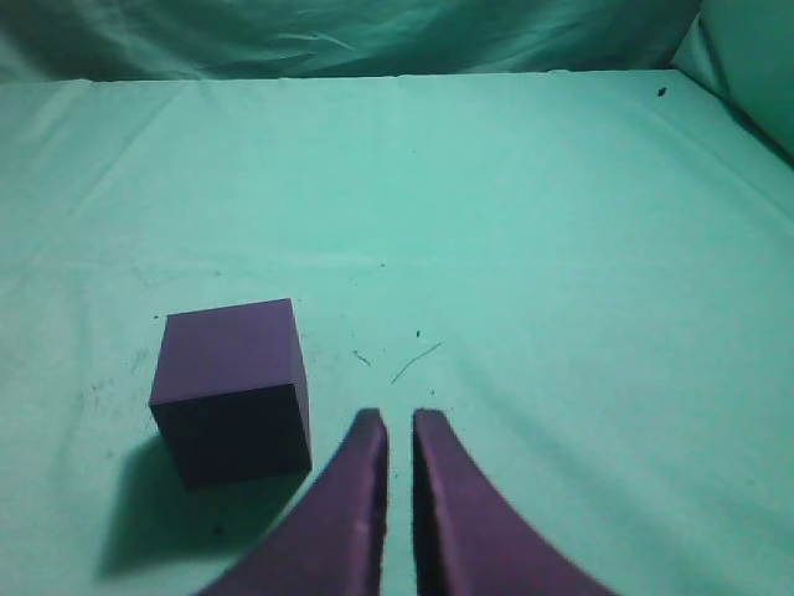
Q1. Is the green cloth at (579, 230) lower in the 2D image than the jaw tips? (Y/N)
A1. N.

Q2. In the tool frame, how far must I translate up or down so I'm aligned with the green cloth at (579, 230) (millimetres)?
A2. 69 millimetres down.

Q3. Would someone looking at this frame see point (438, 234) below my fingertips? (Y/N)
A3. N.

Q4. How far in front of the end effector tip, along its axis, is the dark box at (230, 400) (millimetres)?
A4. ~97 millimetres.

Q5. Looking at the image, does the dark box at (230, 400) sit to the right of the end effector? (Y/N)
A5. N.

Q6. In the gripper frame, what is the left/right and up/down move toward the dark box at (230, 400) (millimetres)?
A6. 62 millimetres left, 69 millimetres down.

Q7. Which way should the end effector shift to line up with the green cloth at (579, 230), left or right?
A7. Right.

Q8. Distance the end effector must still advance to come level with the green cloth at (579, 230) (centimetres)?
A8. ~28.2 centimetres.

